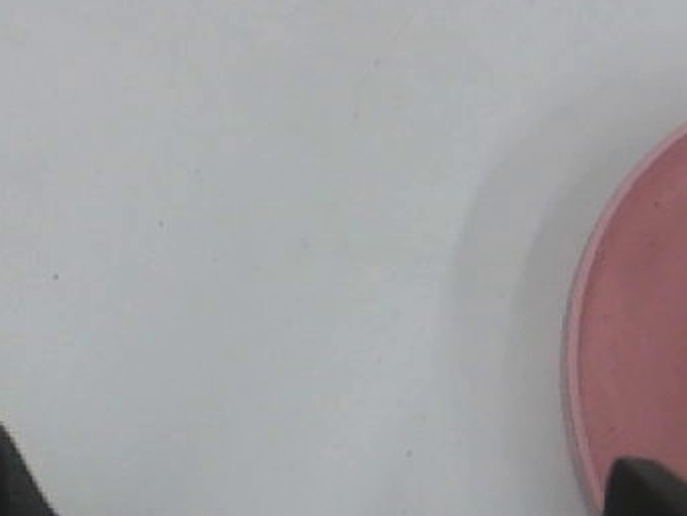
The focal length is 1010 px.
**How far into the scene is the point at 379,418, counting from the camera?**
32.3 cm.

**How far into the scene is the round pink plate at pixel 679,279, counting from the camera?**
33.7 cm.

**How far into the scene is the point at 170,351, counting from the camera?**
32.5 cm.

**How far into the scene is the point at 647,3, counting from the camera?**
37.5 cm.

**How far into the scene is the point at 490,238, counting from the camera?**
34.4 cm.

**How far into the scene is the point at 311,420, counting from the camera?**
32.1 cm.

**how far away is the point at 35,65 from the camera in this shot**
Around 34.9 cm.

